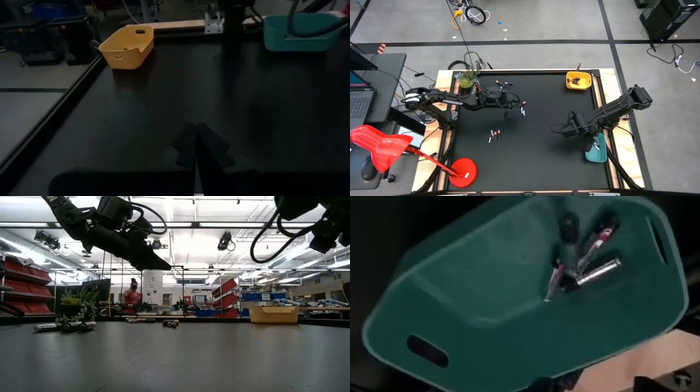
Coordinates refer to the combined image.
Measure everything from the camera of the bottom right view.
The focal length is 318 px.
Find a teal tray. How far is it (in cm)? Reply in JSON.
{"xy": [491, 339], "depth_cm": 22.3}
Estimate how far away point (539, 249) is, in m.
0.185
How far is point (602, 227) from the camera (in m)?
0.176
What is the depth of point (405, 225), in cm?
16.8
